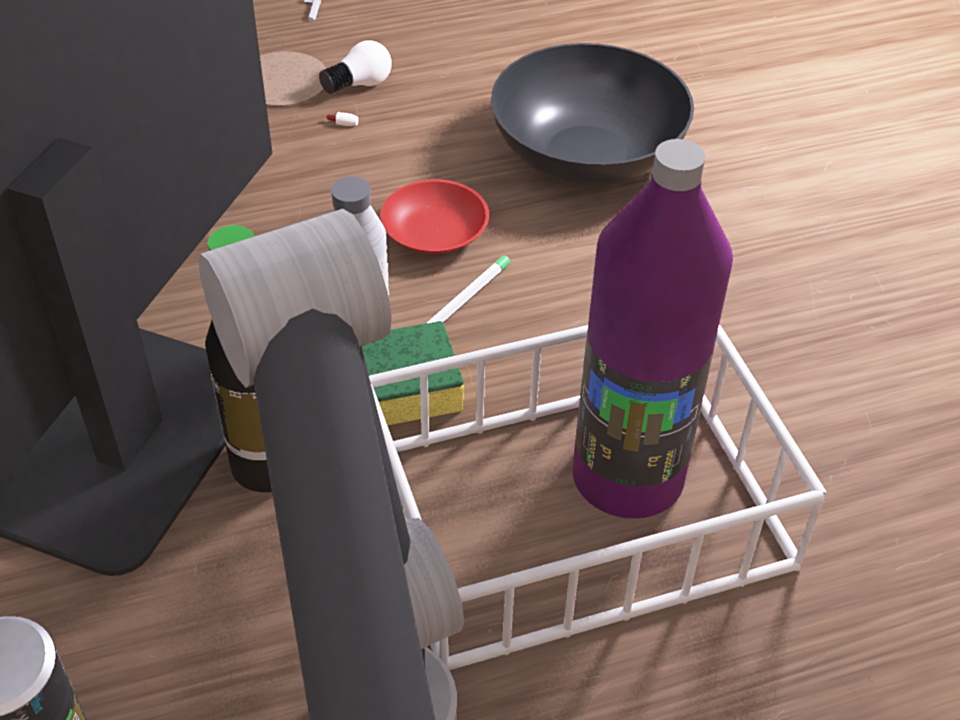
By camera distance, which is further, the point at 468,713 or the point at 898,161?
the point at 898,161

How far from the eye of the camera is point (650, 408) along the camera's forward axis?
2.872ft

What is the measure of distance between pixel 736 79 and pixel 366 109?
0.393 metres

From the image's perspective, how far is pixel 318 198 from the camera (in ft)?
3.991

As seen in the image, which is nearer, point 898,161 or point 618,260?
point 618,260

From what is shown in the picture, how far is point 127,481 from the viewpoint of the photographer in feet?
3.193

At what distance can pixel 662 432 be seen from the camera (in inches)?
35.28

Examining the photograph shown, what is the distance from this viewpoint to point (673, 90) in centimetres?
125.9

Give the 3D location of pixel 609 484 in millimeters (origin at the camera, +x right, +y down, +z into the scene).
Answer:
(96, 92, 946)

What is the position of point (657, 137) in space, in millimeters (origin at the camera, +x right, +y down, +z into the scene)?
(175, -219, 1261)

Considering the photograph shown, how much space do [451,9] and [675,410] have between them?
72.5 cm

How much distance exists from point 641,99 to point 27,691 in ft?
2.724

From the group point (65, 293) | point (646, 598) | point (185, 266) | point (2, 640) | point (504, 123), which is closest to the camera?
point (2, 640)

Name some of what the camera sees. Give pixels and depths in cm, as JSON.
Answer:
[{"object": "plug", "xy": [344, 119], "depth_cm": 128.5}, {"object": "bottle", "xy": [650, 339], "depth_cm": 82.7}]

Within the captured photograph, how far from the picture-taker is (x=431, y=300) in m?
1.125

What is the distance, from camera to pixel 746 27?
1427 mm

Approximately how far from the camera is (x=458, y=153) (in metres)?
1.266

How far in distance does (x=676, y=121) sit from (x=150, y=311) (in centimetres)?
53.1
